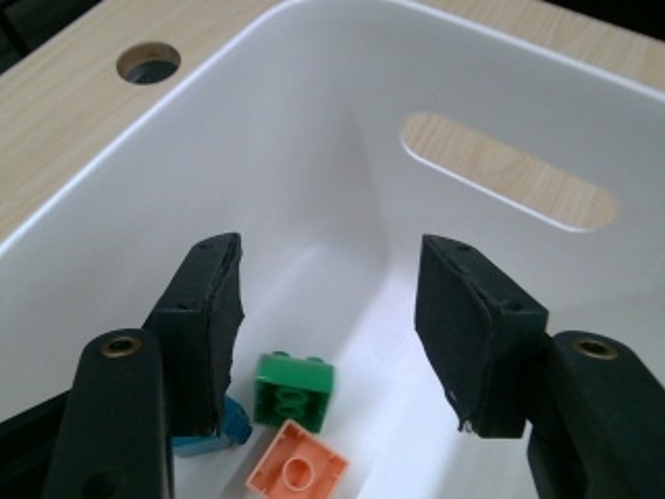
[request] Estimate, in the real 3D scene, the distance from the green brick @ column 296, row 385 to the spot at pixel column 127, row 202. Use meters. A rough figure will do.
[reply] about 0.10 m
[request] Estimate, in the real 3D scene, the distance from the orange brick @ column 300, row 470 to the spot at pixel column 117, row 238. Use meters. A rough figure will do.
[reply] about 0.13 m
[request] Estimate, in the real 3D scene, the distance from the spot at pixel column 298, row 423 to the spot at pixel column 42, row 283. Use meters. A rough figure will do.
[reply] about 0.13 m
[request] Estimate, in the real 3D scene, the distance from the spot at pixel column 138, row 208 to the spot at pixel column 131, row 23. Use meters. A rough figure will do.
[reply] about 0.31 m
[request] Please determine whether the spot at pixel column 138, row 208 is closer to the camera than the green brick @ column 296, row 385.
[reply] yes
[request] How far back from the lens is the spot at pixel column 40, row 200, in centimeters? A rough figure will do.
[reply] about 27 cm
